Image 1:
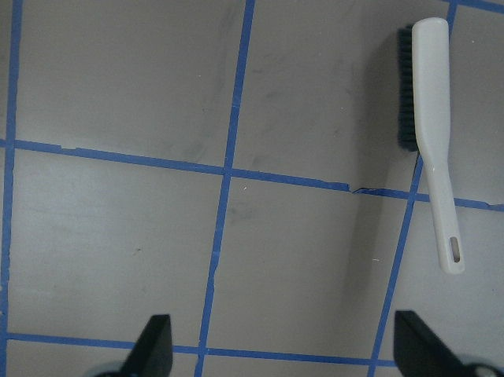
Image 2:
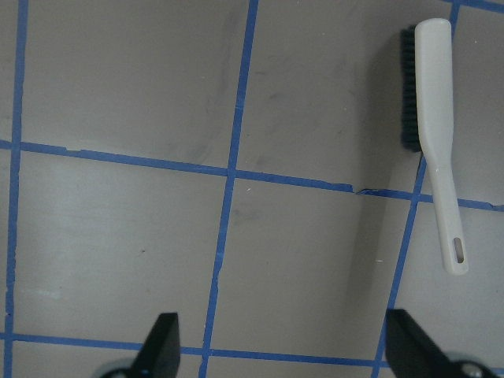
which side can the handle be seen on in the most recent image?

right

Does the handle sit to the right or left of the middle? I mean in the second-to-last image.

right

